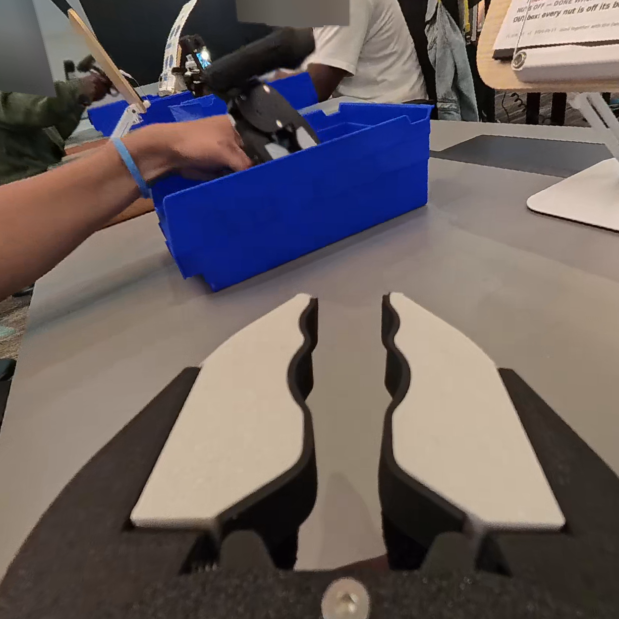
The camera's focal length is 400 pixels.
1. distance from camera to the grey table near (520,306)? Answer in a sentence.
The camera sees the grey table near (520,306) at a depth of 27.1 centimetres.
2. What's the camera depth reading for the blue plastic bin near (298,208)? Answer in a sentence.
The z-distance from the camera to the blue plastic bin near (298,208) is 40.1 centimetres.
3. How far is the surface at (136,521) from where the picture was taken? Answer in a sentence.
Seen from the camera, the surface at (136,521) lies at a depth of 6.4 centimetres.
4. Tell me how far into the scene the surface at (244,366) sits, measured from the camera. Answer in a sentence.
The distance from the camera to the surface at (244,366) is 9.6 centimetres.
5. How far back from the surface at (493,197) is the surface at (139,269) along the optical axis? Answer in a sentence.
Relative to the camera, the surface at (139,269) is deeper than the surface at (493,197) by 8.8 centimetres.
6. Compute the norm of the vector from the blue plastic bin near (298,208) to the grey table near (520,306). Reply in plain English.
Straight-line distance, the blue plastic bin near (298,208) to the grey table near (520,306): 22.7 centimetres.
